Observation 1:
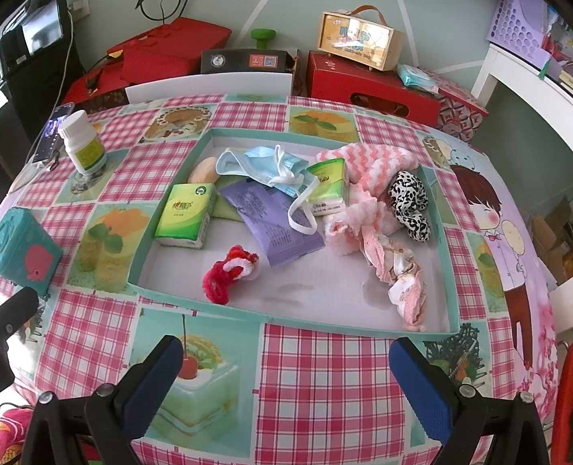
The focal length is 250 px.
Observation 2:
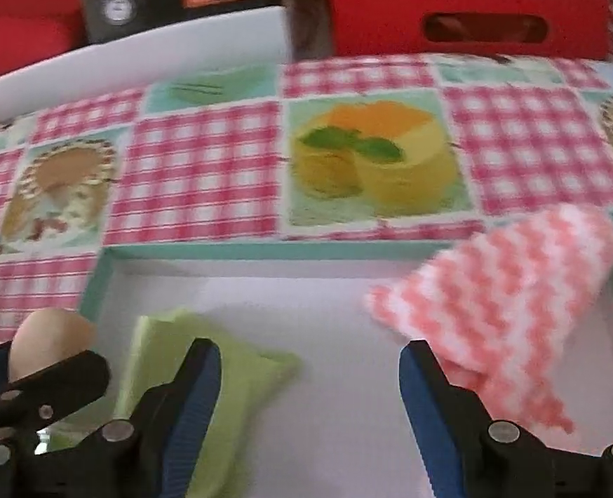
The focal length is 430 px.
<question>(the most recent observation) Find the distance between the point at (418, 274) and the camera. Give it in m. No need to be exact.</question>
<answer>approximately 0.20 meters</answer>
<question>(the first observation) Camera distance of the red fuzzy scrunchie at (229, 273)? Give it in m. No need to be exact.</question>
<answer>approximately 0.18 meters</answer>
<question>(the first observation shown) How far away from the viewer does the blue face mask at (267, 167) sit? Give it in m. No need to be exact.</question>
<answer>approximately 0.24 meters</answer>
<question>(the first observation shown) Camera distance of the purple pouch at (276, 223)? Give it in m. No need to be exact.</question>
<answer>approximately 0.23 meters</answer>
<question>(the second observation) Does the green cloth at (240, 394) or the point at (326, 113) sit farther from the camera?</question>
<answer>the point at (326, 113)</answer>
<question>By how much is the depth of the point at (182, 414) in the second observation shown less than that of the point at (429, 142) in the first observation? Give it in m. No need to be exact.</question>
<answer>0.31 meters</answer>
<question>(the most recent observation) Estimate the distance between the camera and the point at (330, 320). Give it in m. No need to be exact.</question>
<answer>approximately 0.22 meters</answer>
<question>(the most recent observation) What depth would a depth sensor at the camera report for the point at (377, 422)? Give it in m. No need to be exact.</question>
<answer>approximately 0.19 meters</answer>
